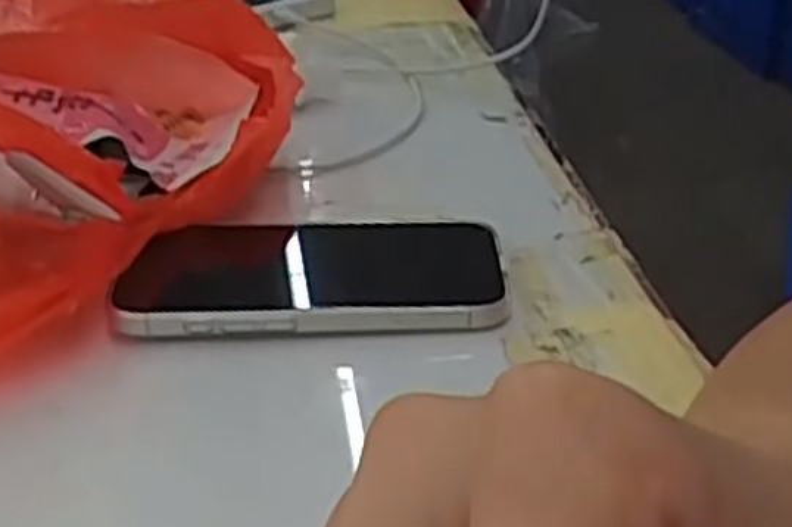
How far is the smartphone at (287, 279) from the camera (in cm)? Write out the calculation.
Edges: (111, 289), (506, 279)
Physical size across the view ≈ 15.6 cm
Size in the image = √((506 - 111)² + (289 - 279)²) = 395 px
Focal length ≈ 1070 px
Depth = focal length × physical size / size in the image = 1070 × 15.6 / 395 = 42.3 cm
